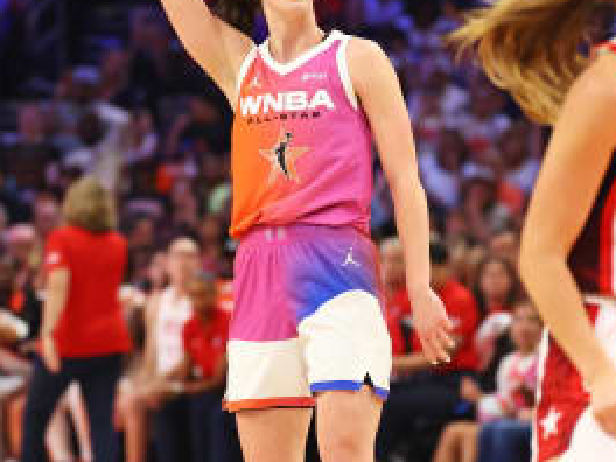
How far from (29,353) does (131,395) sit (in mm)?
1745

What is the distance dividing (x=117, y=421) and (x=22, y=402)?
718mm

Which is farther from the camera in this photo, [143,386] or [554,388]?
[143,386]

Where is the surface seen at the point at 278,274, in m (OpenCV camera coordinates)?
(-0.09, 0.13, 10.83)

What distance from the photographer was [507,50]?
8394mm

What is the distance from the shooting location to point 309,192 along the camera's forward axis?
429 inches

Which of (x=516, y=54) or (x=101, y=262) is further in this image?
(x=101, y=262)

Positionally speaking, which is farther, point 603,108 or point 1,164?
point 1,164

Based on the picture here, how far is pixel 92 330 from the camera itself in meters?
22.1

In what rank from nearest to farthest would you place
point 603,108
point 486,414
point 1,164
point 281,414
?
point 603,108
point 281,414
point 486,414
point 1,164

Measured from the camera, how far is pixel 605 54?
7765 mm

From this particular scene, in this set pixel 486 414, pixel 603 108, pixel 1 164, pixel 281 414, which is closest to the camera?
pixel 603 108

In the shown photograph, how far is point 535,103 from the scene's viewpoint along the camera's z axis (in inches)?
330

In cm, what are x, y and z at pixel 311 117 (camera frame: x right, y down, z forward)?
(1, -34, 1091)

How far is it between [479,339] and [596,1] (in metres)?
13.7

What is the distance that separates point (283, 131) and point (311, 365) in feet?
2.41

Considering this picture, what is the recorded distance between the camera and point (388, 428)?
22.1 metres

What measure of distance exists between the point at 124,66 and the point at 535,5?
2465cm

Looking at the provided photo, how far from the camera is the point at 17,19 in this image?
35153mm

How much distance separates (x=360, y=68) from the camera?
36.0 feet

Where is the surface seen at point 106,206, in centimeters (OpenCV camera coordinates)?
(-123, -15, 2227)

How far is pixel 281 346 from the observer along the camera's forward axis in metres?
10.8

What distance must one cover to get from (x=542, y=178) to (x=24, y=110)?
24.4 meters
